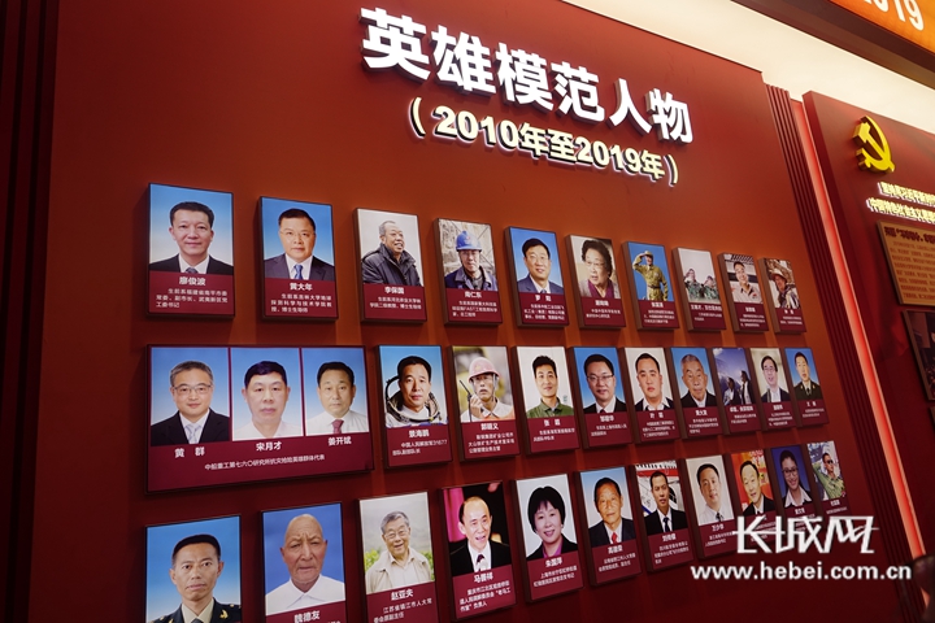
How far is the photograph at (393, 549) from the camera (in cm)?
285.6
